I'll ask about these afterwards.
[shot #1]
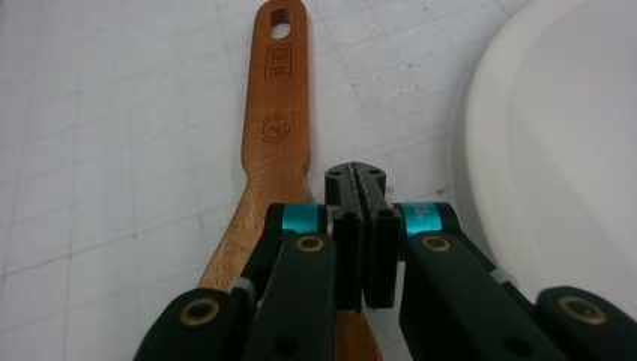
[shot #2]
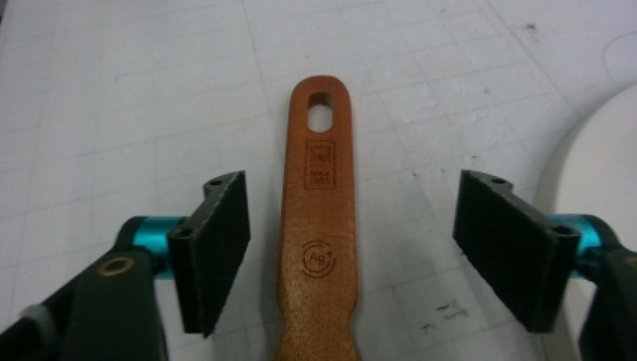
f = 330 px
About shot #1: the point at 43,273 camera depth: 11 cm
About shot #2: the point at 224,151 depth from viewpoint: 13 cm
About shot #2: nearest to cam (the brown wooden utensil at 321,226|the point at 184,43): the brown wooden utensil at 321,226
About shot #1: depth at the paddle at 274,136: 12 cm
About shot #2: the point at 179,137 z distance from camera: 13 cm
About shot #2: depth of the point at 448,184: 12 cm
